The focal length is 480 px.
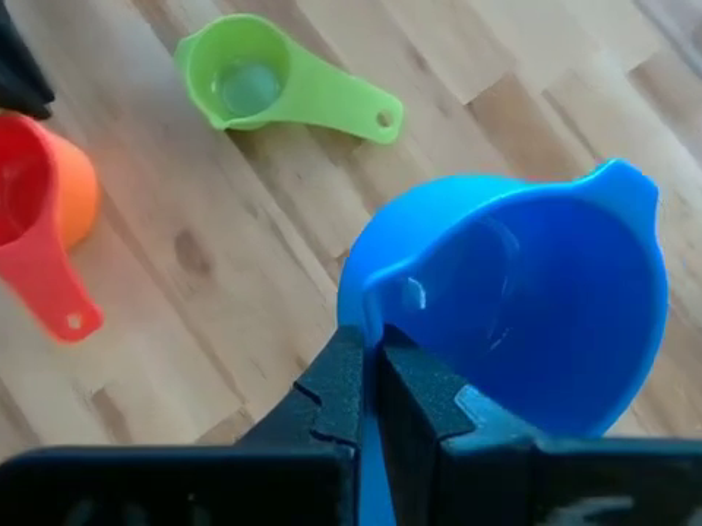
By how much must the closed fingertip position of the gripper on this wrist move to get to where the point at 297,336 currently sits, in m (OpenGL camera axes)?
(-0.039, -0.028, -0.192)

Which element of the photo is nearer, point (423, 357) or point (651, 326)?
point (423, 357)

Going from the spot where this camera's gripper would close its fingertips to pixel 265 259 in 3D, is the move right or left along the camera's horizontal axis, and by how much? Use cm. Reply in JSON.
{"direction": "left", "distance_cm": 6.0}

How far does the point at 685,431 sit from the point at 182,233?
33.3 cm

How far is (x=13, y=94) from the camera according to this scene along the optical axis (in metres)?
0.246

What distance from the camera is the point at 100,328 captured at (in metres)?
0.303

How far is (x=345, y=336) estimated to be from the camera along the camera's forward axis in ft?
0.319

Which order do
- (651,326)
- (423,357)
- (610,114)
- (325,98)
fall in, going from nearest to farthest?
(423,357) < (651,326) < (325,98) < (610,114)

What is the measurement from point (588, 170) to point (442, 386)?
27.4 cm

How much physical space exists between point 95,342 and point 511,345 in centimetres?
27.1

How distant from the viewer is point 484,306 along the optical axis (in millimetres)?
151

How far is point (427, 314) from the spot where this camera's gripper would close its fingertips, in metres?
0.043

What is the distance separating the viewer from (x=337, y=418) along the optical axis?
6.4 centimetres

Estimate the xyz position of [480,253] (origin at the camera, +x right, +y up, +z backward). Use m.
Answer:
(0.039, 0.003, -0.146)

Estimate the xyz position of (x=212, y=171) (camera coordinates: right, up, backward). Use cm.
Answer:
(-9.2, 6.0, -30.9)

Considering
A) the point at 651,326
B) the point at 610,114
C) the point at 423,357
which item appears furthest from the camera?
the point at 610,114

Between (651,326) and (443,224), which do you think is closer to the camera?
(443,224)

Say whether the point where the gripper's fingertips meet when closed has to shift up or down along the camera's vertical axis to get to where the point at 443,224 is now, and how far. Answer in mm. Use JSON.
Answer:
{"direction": "up", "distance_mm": 27}

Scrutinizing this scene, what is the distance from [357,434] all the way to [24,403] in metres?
0.338

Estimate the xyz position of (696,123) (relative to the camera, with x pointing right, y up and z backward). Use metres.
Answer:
(0.211, 0.086, -0.301)

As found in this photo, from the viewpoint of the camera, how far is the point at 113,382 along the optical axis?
304 mm

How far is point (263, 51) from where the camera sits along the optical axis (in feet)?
0.954

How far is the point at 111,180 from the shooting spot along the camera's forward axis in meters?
0.311

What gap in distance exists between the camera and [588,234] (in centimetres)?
12.7

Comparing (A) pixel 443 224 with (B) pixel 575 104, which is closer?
(A) pixel 443 224

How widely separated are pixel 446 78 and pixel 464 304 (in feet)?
0.680

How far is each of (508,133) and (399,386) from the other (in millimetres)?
265
